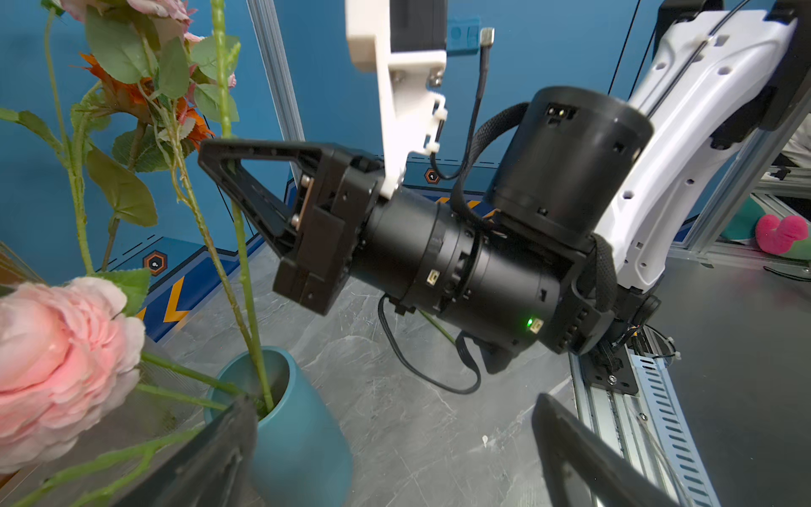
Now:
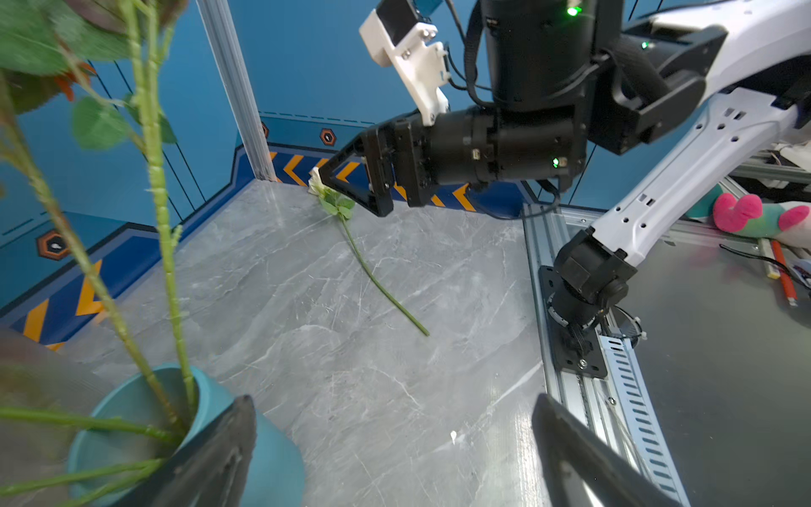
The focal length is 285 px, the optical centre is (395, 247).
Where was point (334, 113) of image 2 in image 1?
[373, 150]
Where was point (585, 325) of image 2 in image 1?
[615, 342]
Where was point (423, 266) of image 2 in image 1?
hidden
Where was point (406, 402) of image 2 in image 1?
[440, 407]
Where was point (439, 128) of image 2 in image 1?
moved
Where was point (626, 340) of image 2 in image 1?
[659, 359]
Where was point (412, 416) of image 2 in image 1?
[446, 419]
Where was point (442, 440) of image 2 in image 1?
[474, 443]
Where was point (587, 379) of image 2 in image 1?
[617, 395]
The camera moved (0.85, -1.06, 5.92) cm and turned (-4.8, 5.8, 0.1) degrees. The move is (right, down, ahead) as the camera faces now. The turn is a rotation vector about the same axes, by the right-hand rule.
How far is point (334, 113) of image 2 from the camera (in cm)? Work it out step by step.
In image 1: (373, 150)
Lens distortion: small, but non-square pixels can throw off triangulation
Depth ≈ 70.0 cm
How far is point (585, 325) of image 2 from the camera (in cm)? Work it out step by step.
In image 1: (615, 342)
Lens distortion: small
With the camera's turn undone = (615, 342) rotated by (4.8, -5.8, -0.1) degrees = (568, 310)
Disparity in x = 568 - 585 = -17 px
Pixels from centre = 568 - 395 = 173 px
Depth = (focal length · move right - pixels from centre · move ahead) / disparity = (285 · 0.85 - 173 · 5.92) / (-17) = (242.25 - 1024.16) / (-17) = -781.91 / (-17) = 46.0 cm
